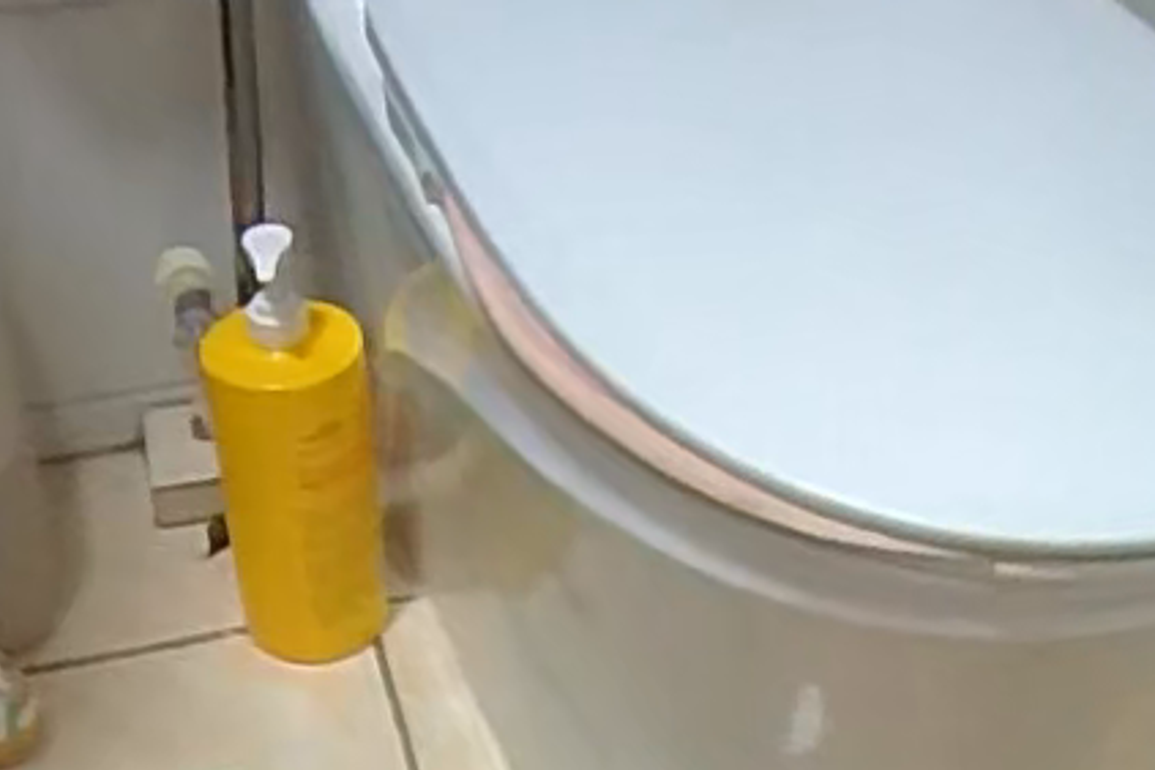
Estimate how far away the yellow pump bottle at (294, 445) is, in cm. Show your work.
Edges: (260, 223), (333, 662)
True size ~ 27.6 cm
Size in pixels = sqrt((333 - 260)**2 + (662 - 223)**2) = 445 px
Focal length ~ 1620 px
Distance from the camera = focal length * true size / size in pixels = 1620 * 27.6 / 445 = 100.5 cm
